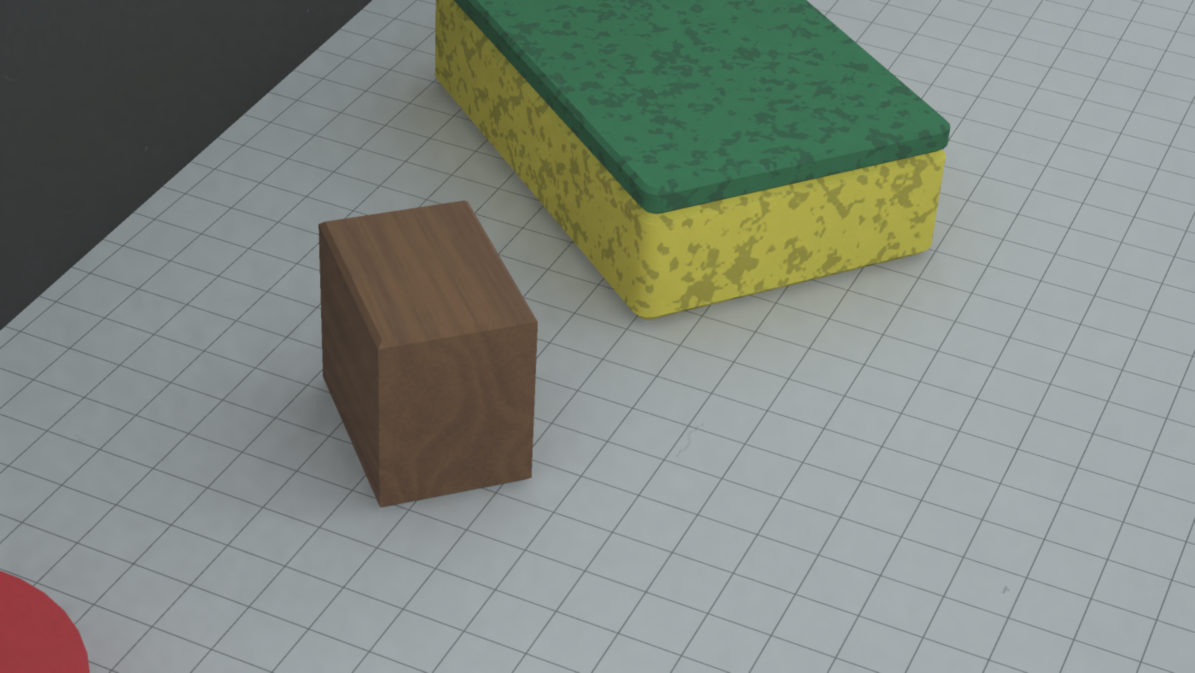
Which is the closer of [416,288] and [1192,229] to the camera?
[416,288]

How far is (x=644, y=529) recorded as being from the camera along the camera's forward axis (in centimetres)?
40.2

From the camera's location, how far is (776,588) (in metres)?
0.391

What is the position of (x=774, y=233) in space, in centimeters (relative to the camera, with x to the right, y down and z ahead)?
(3.6, -2.1, 45.5)

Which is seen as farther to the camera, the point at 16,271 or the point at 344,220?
the point at 16,271

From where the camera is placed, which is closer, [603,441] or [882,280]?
[603,441]

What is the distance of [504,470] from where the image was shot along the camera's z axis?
0.408 m

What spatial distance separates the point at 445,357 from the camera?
38.8cm

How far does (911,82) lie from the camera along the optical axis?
543 millimetres

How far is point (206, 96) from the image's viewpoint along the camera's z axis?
496 millimetres

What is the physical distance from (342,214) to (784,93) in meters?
0.099

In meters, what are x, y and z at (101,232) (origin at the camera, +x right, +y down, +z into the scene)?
(-0.104, -0.022, 0.468)

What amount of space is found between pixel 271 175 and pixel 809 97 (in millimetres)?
120

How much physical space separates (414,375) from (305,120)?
143 mm

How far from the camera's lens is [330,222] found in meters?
0.411

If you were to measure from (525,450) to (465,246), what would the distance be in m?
0.039

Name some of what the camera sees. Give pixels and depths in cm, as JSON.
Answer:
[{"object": "block", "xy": [427, 352], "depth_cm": 38.6}]

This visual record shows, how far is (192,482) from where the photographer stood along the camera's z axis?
407 mm
